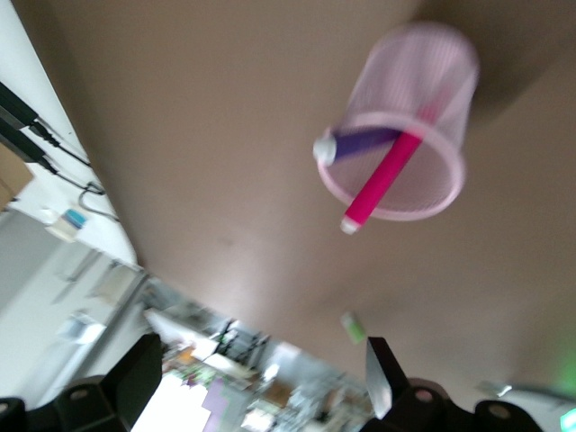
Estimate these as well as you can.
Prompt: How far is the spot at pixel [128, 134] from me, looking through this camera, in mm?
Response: 498

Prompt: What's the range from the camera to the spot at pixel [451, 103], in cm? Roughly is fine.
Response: 21

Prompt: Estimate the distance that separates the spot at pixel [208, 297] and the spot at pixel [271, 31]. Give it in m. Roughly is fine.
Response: 0.98

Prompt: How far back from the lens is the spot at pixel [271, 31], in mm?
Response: 277

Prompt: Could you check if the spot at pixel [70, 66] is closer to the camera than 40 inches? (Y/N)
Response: Y

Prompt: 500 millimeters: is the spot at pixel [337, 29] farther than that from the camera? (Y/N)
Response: N

